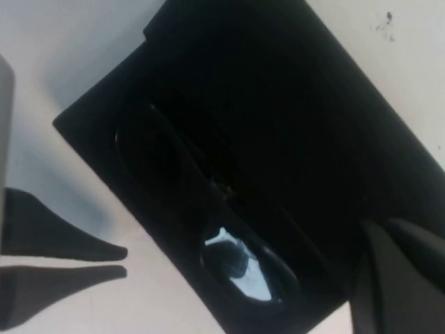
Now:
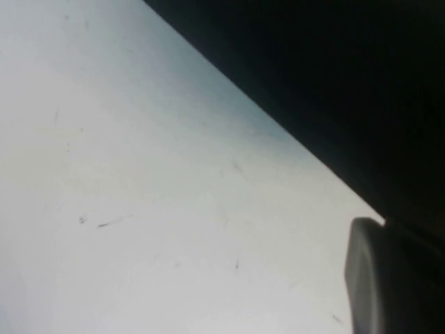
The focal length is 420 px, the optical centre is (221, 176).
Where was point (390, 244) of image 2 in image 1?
on the gripper
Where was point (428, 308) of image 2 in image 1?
on the gripper
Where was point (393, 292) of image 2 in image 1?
on the gripper
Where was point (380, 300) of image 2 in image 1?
on the gripper
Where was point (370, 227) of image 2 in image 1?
on the gripper
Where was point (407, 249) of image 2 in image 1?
on the gripper
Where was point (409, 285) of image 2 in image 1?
on the gripper
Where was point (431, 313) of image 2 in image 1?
on the gripper
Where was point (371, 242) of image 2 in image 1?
on the gripper
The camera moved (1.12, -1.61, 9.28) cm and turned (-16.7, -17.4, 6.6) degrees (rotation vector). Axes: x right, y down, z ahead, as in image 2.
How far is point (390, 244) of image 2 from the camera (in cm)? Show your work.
In image 1: it moves with the camera, so can't triangulate
Depth by eye: about 9.8 cm
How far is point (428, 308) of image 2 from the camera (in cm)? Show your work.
In image 1: it moves with the camera, so can't triangulate
Depth by eye: about 7.2 cm
